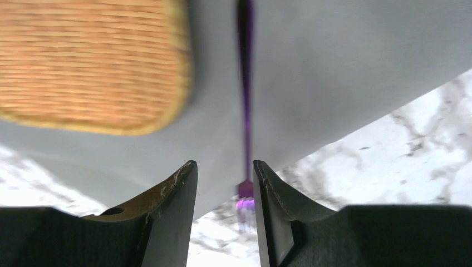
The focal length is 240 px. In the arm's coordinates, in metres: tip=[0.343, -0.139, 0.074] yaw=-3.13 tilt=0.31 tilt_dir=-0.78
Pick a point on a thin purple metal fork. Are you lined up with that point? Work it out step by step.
Thin purple metal fork: at (245, 206)
Spot straight below the gripper: (244, 115)
Gap right in the picture ~ 0.003 m
Gap up in the picture ~ -0.123 m
Picture right, in the arm's axes = (cos(yaw), sin(yaw)) = (cos(-3.13), sin(-3.13)) = (-1.000, -0.012)
Picture up, in the arm's axes = (-sin(yaw), cos(yaw)) = (0.012, -1.000)
Move = gap right * picture right + gap up * picture up = 0.003 * (-1.000, -0.012) + (-0.123) * (0.012, -1.000) = (-0.004, 0.123) m
Target = tip + move = (0.343, -0.139) + (-0.004, 0.123) = (0.339, -0.016) m
Length of the move = sqrt((-0.004)**2 + 0.123**2) = 0.123 m
Lined up (within 0.02 m)? 0.123 >= 0.02, so no
